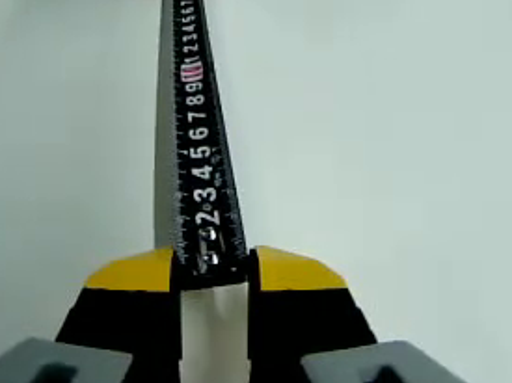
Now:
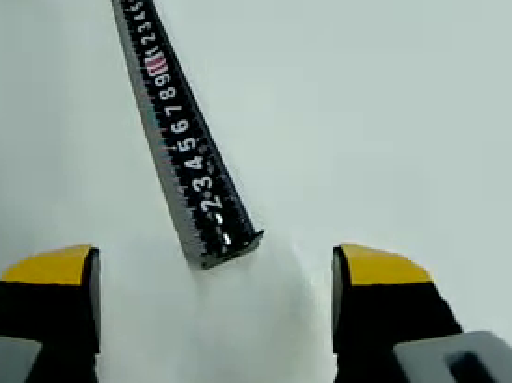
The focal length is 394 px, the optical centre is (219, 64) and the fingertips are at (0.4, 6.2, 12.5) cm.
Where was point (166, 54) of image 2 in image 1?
[205, 65]
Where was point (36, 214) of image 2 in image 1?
[43, 211]
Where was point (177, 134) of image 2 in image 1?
[193, 140]
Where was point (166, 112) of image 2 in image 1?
[188, 117]
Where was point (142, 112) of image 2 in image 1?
[160, 114]
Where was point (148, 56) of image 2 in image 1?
[185, 63]
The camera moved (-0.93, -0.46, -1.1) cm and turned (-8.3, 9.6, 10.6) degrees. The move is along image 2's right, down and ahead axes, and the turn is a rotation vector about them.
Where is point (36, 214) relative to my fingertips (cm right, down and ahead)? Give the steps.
In image 1: (43, 211)
Lens distortion: too large to triangulate
Estimated depth ≈ 15.3 cm
Right of the camera ≈ -8.1 cm
Down from the camera ≈ 6.7 cm
From the fingertips = (right, down, depth) - fingertips = (-8.1, 6.7, 15.3) - (0.4, 6.2, 12.5) = (-8.5, 0.5, 2.8) cm
Between the fingers? no
